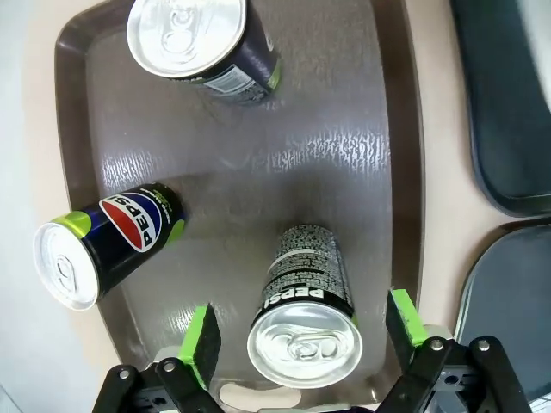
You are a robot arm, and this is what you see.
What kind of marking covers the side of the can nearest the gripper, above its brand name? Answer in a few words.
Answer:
Dense small pale print
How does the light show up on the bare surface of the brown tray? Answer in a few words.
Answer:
As shiny white reflections
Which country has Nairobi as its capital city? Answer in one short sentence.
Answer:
Nairobi is the capital of Kenya.
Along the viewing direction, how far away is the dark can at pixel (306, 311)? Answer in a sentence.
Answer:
Along the camera's viewing axis, the dark can at pixel (306, 311) is 127 millimetres out.
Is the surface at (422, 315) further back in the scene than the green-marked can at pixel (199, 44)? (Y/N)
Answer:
Y
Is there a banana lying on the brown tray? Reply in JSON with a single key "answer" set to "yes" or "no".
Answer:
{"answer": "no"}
